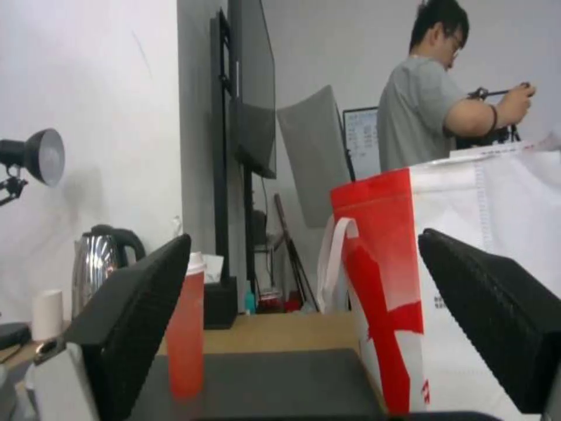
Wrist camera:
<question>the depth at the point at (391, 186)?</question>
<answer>385mm</answer>
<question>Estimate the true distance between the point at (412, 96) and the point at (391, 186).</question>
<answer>921mm</answer>
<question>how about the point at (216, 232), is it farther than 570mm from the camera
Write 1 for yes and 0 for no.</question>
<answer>1</answer>
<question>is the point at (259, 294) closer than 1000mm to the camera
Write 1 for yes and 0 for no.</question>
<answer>0</answer>
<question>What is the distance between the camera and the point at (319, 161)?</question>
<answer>1857mm</answer>
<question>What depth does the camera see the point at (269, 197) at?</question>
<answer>3067mm</answer>
